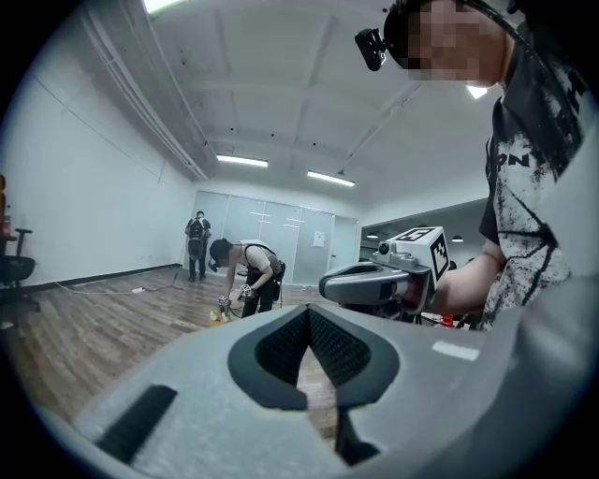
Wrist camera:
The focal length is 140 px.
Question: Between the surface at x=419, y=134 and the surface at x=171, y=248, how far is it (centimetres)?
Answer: 662

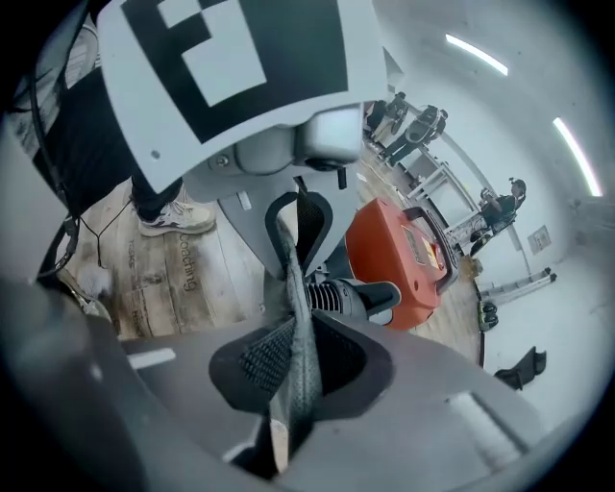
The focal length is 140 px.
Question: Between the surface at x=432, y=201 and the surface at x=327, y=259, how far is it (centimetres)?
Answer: 450

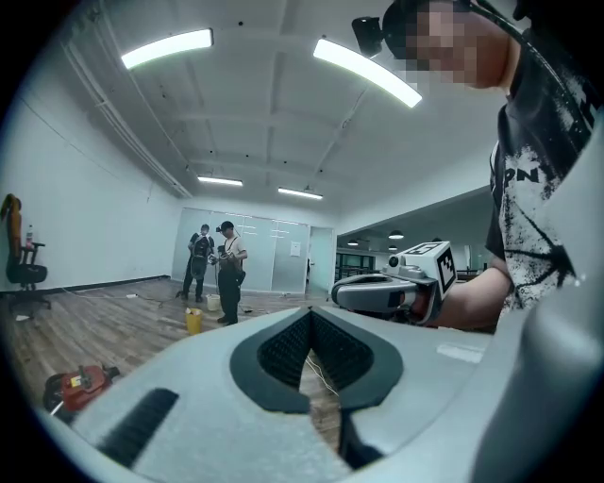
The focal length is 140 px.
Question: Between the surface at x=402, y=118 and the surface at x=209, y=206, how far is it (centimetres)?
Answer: 558

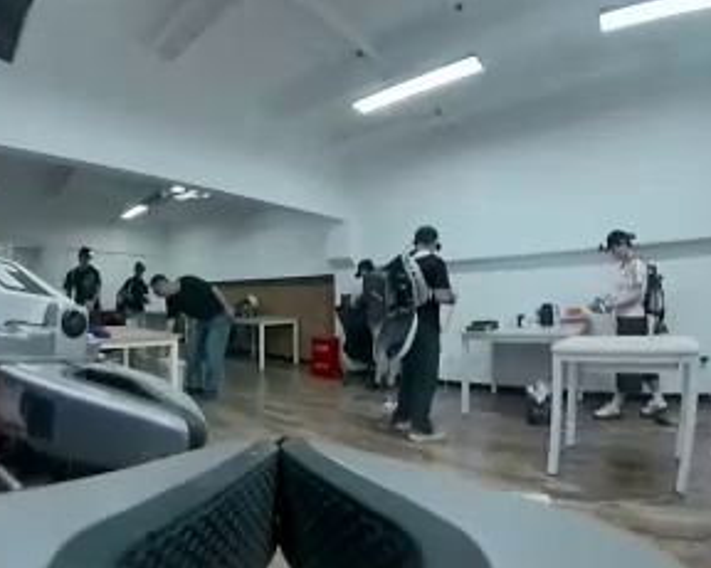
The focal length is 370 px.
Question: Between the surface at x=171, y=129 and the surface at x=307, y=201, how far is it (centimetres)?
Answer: 200

